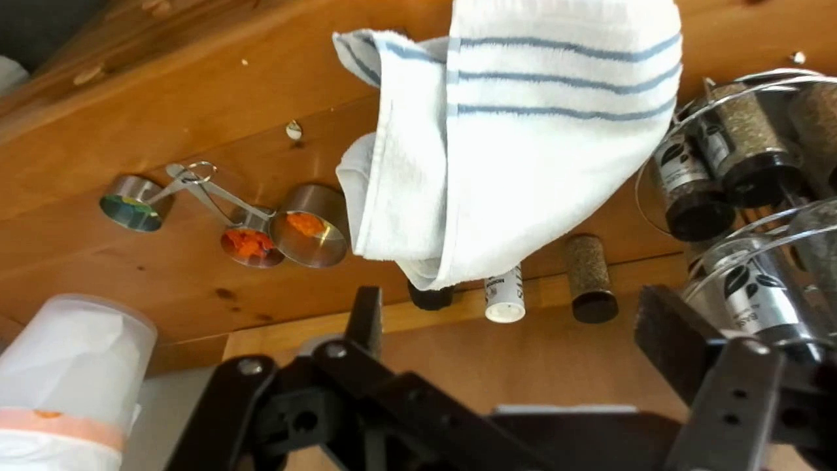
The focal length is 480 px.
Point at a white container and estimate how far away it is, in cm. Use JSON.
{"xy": [505, 297], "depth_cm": 47.1}
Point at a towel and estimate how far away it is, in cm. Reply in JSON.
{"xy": [524, 163], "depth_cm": 35.4}
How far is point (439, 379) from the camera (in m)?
0.600
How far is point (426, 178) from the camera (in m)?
0.345
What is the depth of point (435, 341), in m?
0.633
